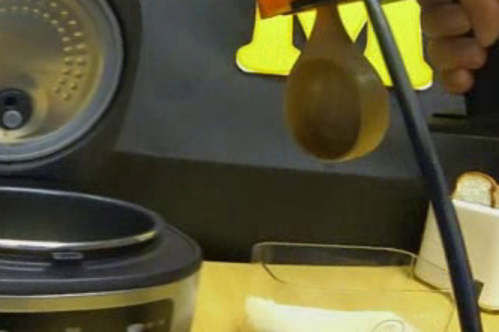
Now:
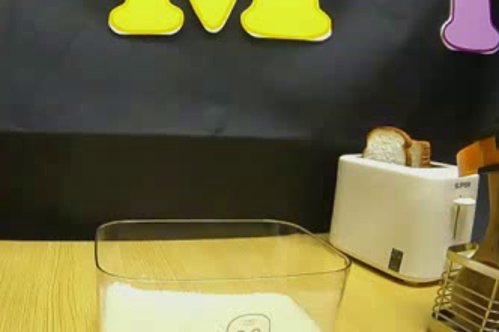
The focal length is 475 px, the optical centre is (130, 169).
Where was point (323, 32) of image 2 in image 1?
[426, 82]
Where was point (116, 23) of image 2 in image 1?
[243, 60]
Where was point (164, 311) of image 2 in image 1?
[326, 318]
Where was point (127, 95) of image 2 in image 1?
[251, 127]
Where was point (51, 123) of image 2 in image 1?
[181, 149]
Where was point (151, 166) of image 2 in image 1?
[267, 194]
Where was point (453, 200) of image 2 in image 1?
out of view
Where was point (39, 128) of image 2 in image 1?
[169, 152]
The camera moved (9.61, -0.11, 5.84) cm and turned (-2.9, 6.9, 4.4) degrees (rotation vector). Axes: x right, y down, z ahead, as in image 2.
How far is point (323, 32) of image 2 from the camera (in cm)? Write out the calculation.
Match in image 1: (426, 82)
Lens distortion: too large to triangulate
Depth ~ 63.4 cm
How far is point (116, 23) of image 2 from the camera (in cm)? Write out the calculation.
Match in image 1: (243, 60)
Lens distortion: too large to triangulate
Depth ~ 65.0 cm
